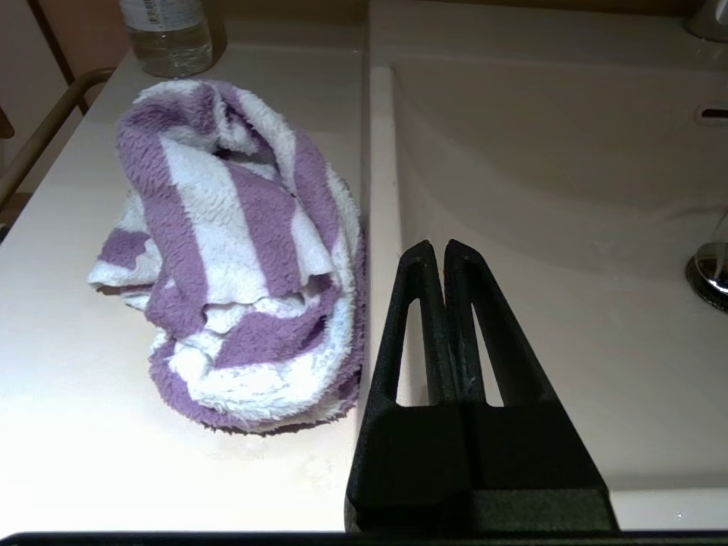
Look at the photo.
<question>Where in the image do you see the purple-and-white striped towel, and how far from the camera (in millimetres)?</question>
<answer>(236, 250), 227 millimetres</answer>
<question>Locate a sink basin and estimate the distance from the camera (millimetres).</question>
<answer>(592, 190), 398 millimetres</answer>
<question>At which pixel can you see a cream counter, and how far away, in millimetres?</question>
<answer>(24, 379), 246 millimetres</answer>
